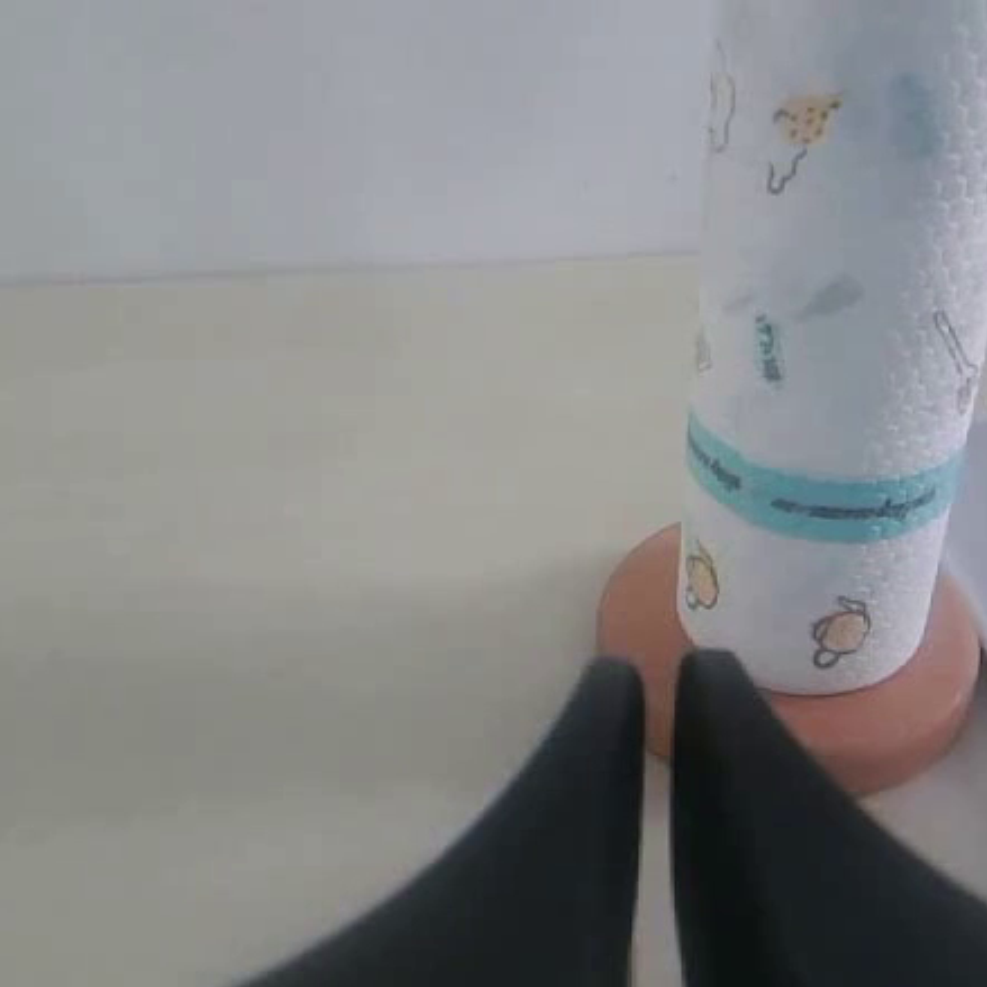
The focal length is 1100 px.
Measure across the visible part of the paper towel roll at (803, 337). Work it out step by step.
Physical size: about 7.1 cm
Edge pixels: (699, 331), (984, 350)
Apparent size = sqrt((984 - 699)^2 + (350 - 331)^2) = 286 px
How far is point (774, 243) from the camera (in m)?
0.250
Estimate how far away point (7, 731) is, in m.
0.361
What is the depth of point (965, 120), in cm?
22.8
